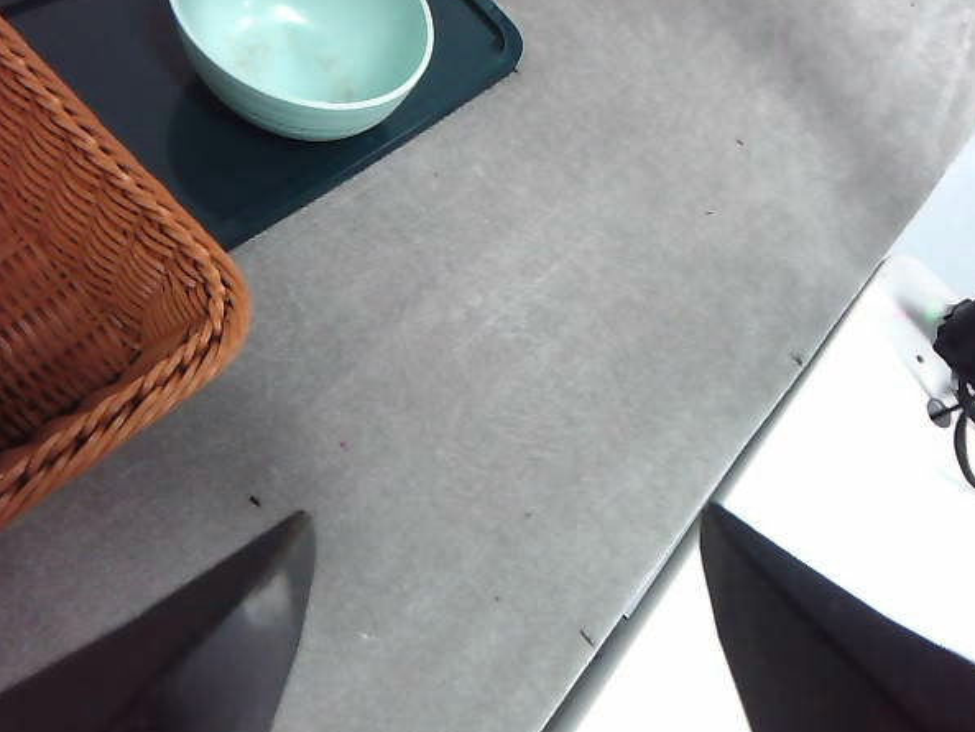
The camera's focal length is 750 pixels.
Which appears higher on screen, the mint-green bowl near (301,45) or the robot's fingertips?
The mint-green bowl near (301,45) is higher in the image.
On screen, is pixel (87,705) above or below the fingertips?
Pixel (87,705) appears below the fingertips in the photo.
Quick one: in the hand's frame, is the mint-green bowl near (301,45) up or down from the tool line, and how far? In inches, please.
You'd move 3.3 in up.
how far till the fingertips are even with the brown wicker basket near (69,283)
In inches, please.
About 7.6 in, forward only.
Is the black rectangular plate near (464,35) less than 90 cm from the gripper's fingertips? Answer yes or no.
Yes
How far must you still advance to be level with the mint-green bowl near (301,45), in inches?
Around 13.1 in forward.
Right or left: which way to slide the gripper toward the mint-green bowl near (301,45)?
Left, that's it.
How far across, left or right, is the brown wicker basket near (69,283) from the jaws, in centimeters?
18.2 cm to the left, more or less.
